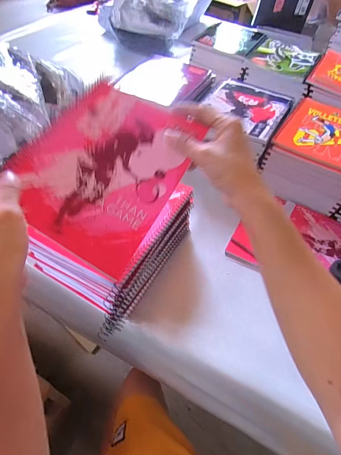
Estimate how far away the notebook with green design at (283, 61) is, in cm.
75.8
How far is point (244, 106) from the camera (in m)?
0.578
